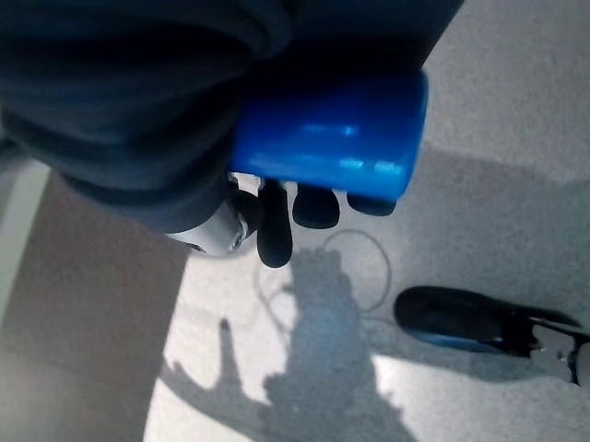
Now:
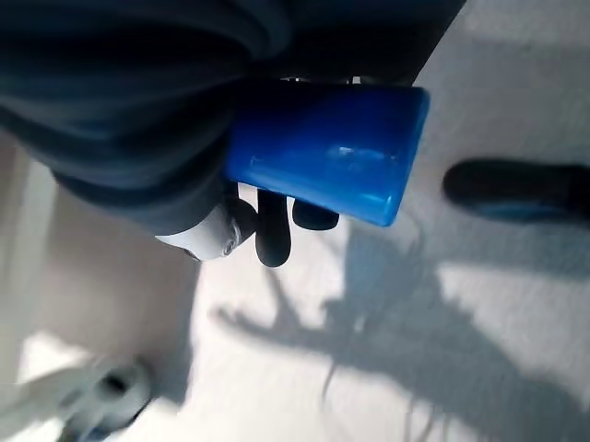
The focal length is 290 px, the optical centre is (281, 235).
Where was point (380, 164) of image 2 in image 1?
moved
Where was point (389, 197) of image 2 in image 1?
moved
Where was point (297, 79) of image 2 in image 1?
moved
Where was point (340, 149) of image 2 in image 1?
moved
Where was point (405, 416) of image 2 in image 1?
out of view
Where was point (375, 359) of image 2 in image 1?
out of view
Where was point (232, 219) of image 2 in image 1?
on the gripper
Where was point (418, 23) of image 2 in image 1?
on the gripper
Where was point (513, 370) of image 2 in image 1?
out of view
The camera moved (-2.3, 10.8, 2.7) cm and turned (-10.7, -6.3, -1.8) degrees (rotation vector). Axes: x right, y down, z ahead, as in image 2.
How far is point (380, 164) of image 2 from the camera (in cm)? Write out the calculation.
Same point in image 1: it moved, so can't triangulate
Depth by eye ~ 7.8 cm
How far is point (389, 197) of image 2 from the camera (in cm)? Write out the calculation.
Same point in image 1: it moved, so can't triangulate
Depth by eye ~ 7.9 cm
